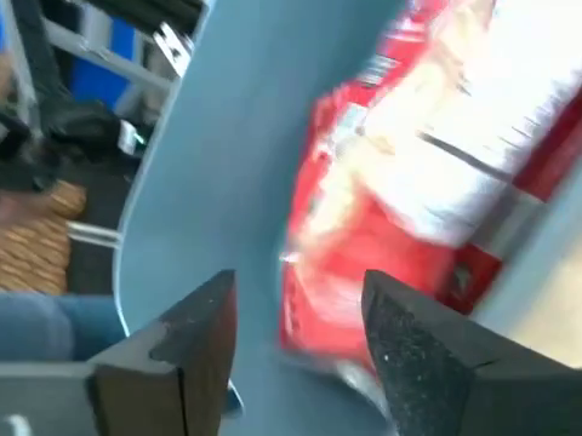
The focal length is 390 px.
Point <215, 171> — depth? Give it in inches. It's about 9.7 inches away.
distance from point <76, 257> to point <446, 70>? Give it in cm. They're about 212.9 centimeters apart.
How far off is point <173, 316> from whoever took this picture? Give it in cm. Approximately 7.4 centimeters.
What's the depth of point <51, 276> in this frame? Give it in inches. 70.1 inches or so.
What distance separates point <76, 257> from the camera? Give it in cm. Looks like 192.5 centimeters.
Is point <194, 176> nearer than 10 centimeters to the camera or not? No.
